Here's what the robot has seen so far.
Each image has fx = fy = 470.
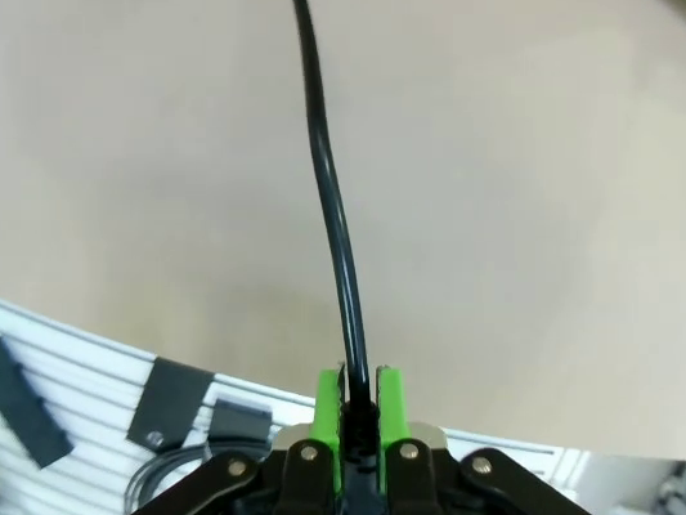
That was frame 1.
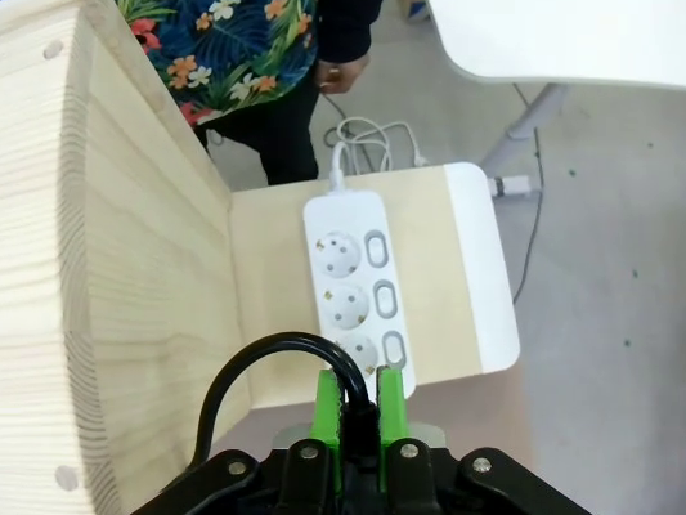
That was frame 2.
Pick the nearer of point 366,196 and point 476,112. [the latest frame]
point 366,196
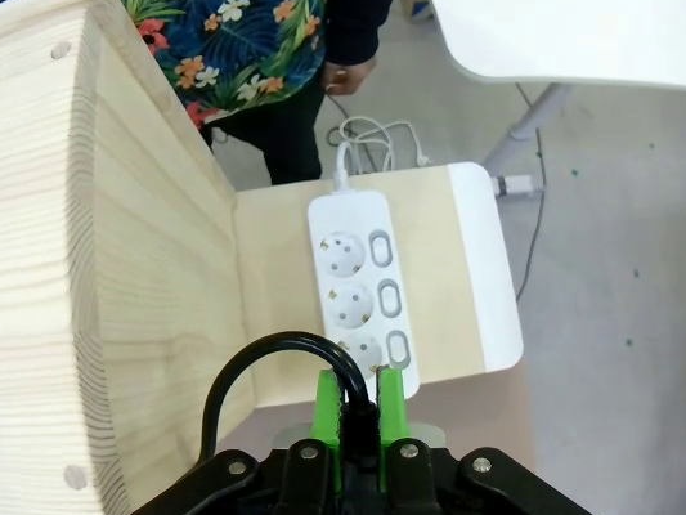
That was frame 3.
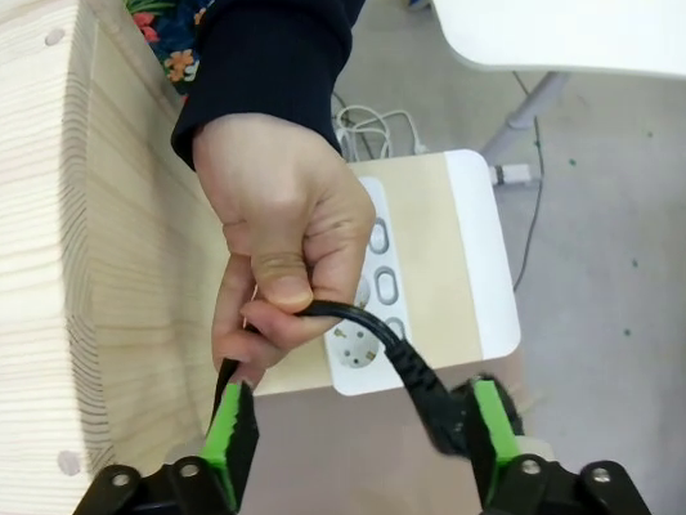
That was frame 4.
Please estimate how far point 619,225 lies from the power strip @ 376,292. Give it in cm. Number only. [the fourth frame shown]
141.1
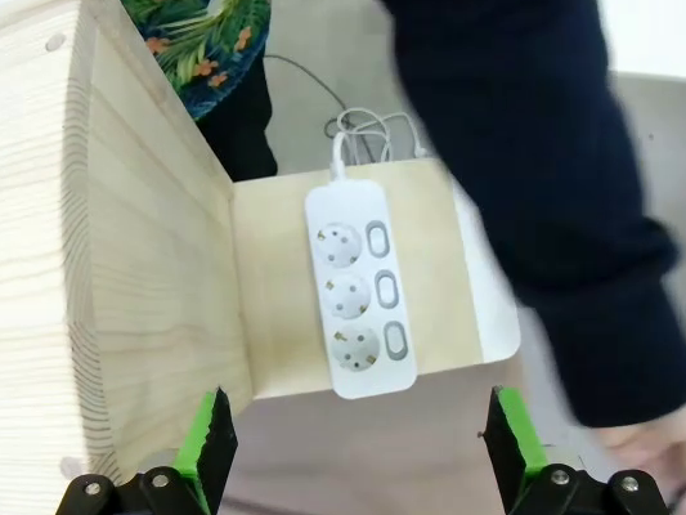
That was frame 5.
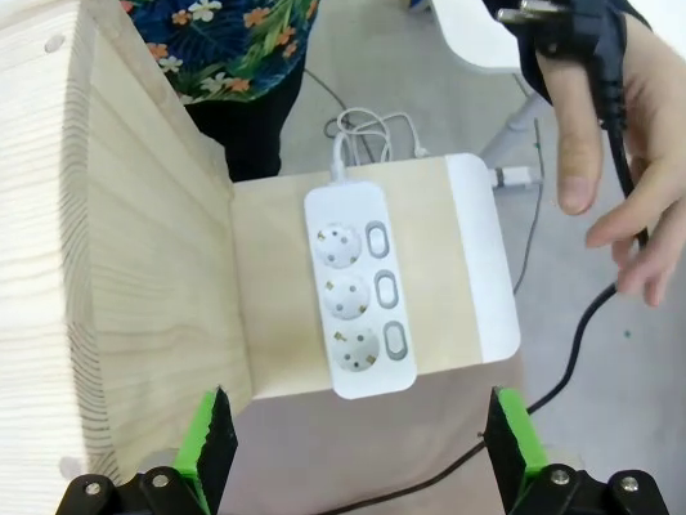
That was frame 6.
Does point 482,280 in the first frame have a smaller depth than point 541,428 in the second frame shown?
yes
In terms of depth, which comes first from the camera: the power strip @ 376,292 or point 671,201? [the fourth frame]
power strip @ 376,292
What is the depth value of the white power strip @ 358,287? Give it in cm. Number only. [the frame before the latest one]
37.3
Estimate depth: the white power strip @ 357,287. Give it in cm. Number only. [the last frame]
37.3
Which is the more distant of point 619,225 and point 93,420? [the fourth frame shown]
point 619,225
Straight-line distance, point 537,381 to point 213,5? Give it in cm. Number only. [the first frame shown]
35.0
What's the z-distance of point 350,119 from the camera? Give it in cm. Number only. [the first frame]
28.3
